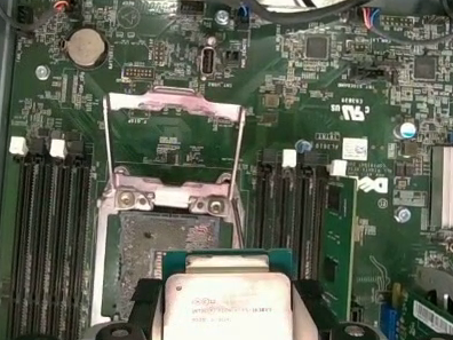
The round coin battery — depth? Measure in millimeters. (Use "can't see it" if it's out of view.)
239

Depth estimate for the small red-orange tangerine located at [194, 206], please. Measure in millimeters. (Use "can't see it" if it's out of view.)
can't see it

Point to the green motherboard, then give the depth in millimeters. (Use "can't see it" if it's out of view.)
[375, 81], 241 millimetres

